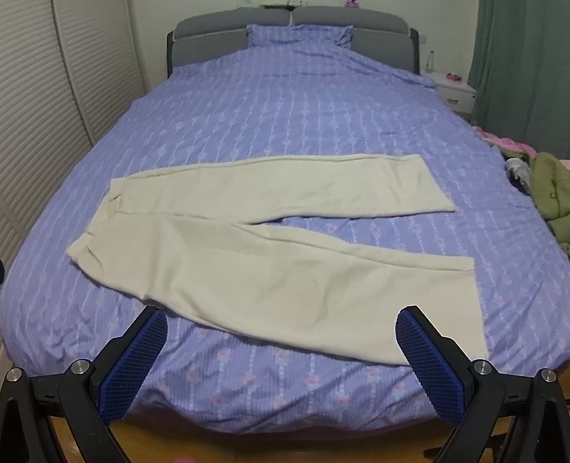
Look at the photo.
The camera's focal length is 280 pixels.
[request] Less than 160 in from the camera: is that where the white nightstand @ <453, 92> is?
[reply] yes
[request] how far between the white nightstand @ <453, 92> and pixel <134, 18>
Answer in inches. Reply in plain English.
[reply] The direct distance between the white nightstand @ <453, 92> and pixel <134, 18> works out to 106.9 in.
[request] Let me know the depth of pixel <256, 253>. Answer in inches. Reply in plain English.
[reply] The z-distance from the camera to pixel <256, 253> is 20.9 in.
